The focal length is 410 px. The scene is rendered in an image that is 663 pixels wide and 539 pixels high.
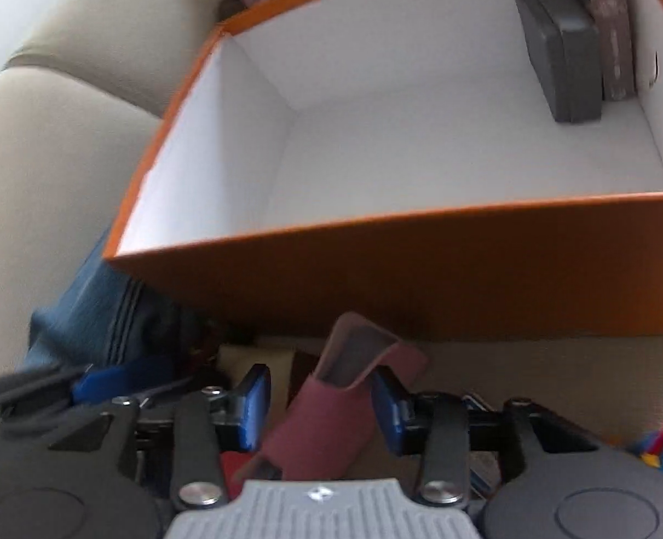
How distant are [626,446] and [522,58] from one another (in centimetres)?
27.0

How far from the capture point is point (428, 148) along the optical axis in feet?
0.89

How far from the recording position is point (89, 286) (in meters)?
0.23

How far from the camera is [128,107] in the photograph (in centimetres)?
39.0

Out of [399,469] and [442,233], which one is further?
[399,469]

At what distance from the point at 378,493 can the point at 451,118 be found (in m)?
0.27

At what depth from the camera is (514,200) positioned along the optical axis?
22.5 centimetres

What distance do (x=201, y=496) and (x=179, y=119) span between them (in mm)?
247

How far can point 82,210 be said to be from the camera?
1.139ft

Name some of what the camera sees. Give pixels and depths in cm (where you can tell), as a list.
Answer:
- orange box (439,264): 13.7 cm
- limp pink sleeve (329,401)

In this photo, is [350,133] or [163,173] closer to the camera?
[163,173]

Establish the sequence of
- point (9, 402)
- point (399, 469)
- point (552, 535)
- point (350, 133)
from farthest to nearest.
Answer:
point (350, 133) > point (399, 469) > point (9, 402) > point (552, 535)

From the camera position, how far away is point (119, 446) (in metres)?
0.07

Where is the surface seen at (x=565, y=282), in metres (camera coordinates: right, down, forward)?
(0.084, 0.004, 0.130)

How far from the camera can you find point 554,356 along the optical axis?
18.1 cm

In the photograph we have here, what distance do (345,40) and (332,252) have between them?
0.22 metres

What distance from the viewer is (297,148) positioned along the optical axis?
0.34m

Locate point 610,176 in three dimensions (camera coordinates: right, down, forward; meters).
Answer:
(0.165, -0.056, 0.197)
